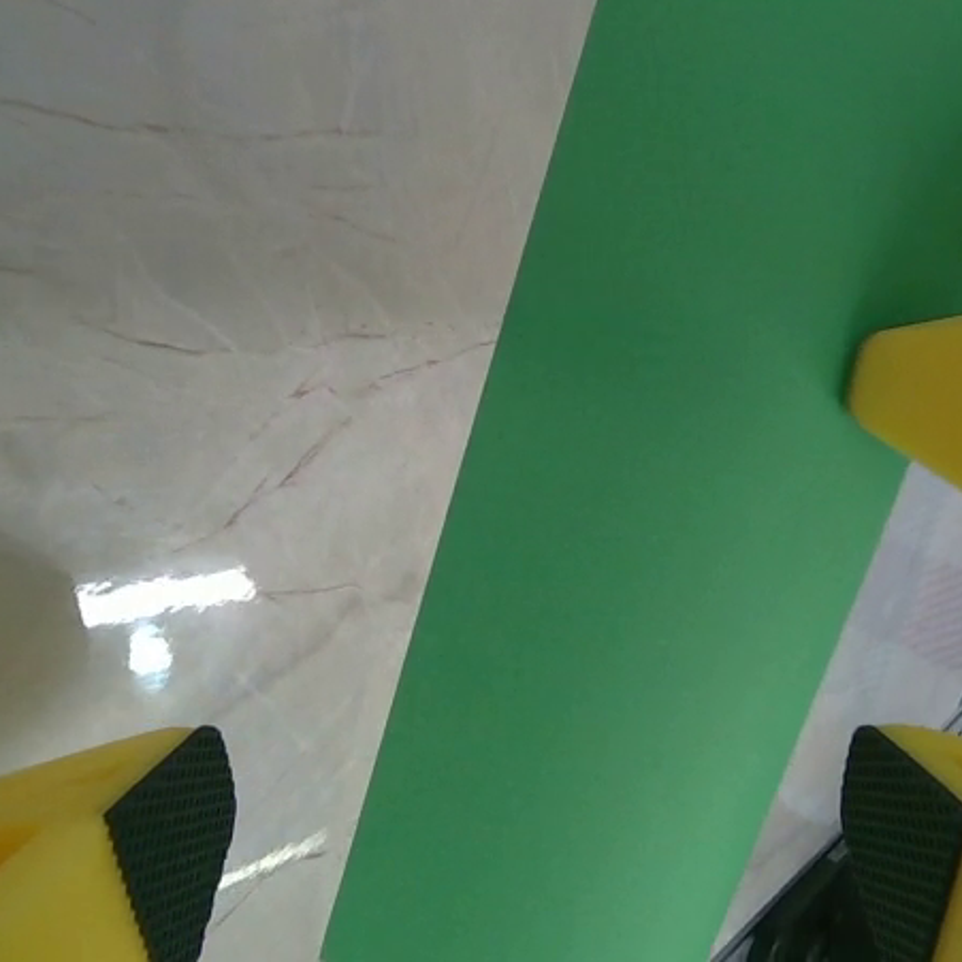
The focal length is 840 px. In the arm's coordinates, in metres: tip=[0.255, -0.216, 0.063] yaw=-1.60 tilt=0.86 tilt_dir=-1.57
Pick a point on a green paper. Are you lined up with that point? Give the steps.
Green paper: at (803, 124)
Spot straight below the gripper: (292, 614)
Gap right in the picture ~ 0.075 m
Gap up in the picture ~ 0.062 m
Picture right, in the arm's axes = (cos(yaw), sin(yaw)) = (cos(-1.60), sin(-1.60)) = (-0.029, -1.000)
Picture up, in the arm's axes = (-sin(yaw), cos(yaw)) = (1.000, -0.029)
Move = gap right * picture right + gap up * picture up = 0.075 * (-0.029, -1.000) + 0.062 * (1.000, -0.029) = (0.060, -0.077) m
New position = tip + move = (0.255, -0.216) + (0.060, -0.077) = (0.315, -0.293) m
Length of the move = sqrt(0.060**2 + (-0.077)**2) = 0.098 m
Lined up (within 0.02 m)? 0.098 >= 0.02, so no
